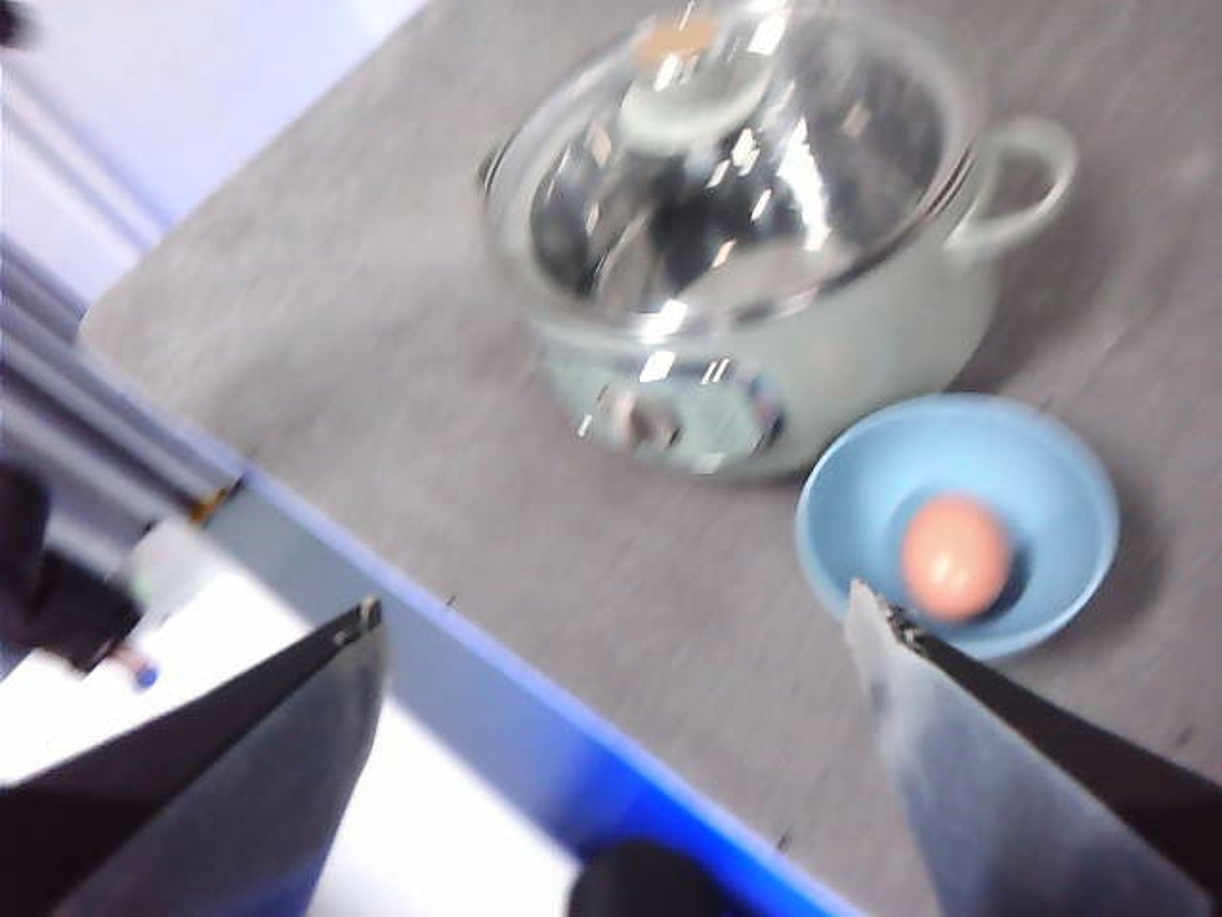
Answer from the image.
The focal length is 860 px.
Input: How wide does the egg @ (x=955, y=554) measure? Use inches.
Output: 1.8 inches.
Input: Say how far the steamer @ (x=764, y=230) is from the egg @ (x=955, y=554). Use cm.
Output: 22.9 centimeters.
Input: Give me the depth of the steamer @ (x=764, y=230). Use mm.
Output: 501 millimeters.
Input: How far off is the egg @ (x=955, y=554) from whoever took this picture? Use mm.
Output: 362 millimeters.
